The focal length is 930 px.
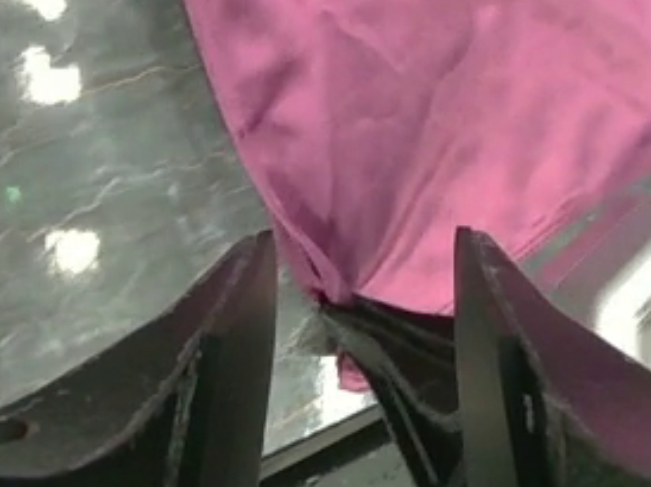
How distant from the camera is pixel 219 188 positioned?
302 millimetres

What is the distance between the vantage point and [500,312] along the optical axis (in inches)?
4.31

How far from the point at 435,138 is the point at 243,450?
0.24 m

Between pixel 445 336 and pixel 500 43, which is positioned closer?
pixel 445 336

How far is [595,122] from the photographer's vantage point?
400 mm

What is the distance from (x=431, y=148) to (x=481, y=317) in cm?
23.3

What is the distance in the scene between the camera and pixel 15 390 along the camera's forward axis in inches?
11.46

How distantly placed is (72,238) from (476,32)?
0.529 ft

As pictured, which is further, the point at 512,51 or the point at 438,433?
the point at 512,51

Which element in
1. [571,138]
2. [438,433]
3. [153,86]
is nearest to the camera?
[153,86]

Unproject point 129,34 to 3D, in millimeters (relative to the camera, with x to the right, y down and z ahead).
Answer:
(-55, -59, 261)

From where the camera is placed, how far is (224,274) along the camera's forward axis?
125mm

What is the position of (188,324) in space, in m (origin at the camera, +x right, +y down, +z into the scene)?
(-0.015, 0.009, 0.106)

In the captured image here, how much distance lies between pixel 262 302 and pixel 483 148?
9.86 inches

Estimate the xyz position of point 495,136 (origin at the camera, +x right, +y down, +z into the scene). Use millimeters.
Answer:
(68, -43, 366)

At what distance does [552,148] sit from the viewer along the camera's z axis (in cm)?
39.0

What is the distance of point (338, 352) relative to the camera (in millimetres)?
366

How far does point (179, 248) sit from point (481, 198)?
134 mm

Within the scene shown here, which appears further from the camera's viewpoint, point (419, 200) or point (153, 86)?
point (419, 200)

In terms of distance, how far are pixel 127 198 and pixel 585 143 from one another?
0.21 meters

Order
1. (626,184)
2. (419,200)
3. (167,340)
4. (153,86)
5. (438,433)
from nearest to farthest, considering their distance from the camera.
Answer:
(167,340)
(153,86)
(438,433)
(419,200)
(626,184)

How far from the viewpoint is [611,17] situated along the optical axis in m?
0.38

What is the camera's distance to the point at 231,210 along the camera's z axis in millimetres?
308
